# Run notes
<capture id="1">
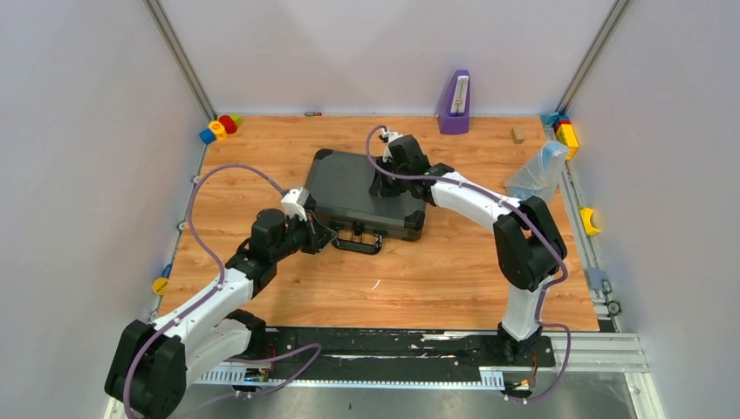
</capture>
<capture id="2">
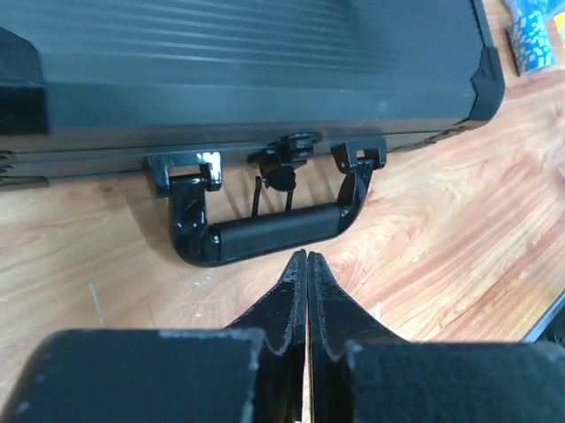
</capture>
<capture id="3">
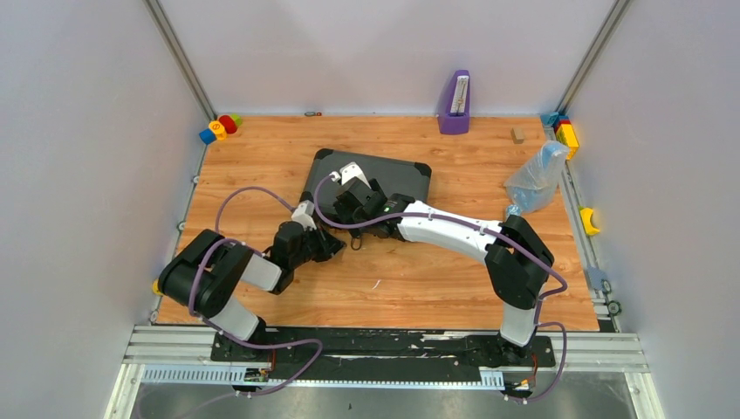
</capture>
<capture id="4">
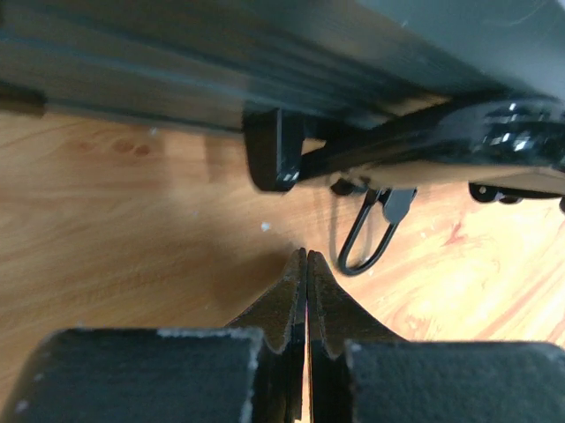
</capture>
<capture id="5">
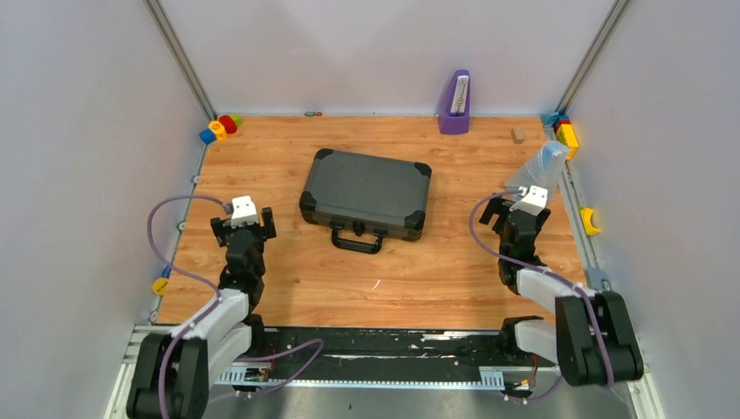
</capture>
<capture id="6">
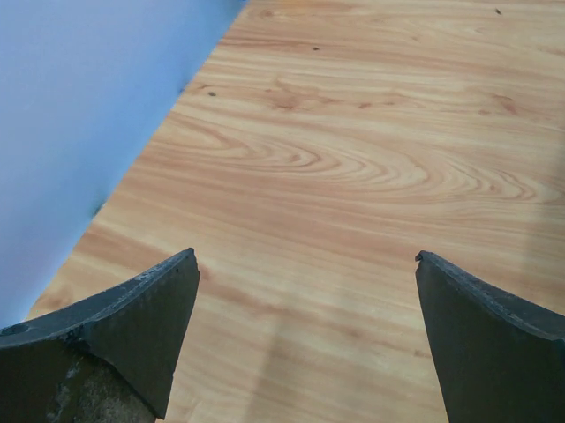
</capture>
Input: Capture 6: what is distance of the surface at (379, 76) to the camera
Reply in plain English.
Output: Roughly 338 mm from the viewpoint.
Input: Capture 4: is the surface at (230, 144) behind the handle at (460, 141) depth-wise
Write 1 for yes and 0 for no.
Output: 1
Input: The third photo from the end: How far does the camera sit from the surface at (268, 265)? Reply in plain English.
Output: It's about 145 mm away.
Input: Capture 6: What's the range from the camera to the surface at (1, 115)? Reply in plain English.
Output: I'd say 275 mm.
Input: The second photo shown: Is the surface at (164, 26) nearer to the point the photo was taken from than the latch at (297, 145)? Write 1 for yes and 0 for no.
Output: 1
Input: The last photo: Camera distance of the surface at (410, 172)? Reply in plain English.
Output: About 279 mm.
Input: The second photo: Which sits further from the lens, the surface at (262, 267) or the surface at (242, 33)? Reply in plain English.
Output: The surface at (262, 267).
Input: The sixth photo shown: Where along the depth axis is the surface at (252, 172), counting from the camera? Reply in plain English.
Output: Its depth is about 310 mm.
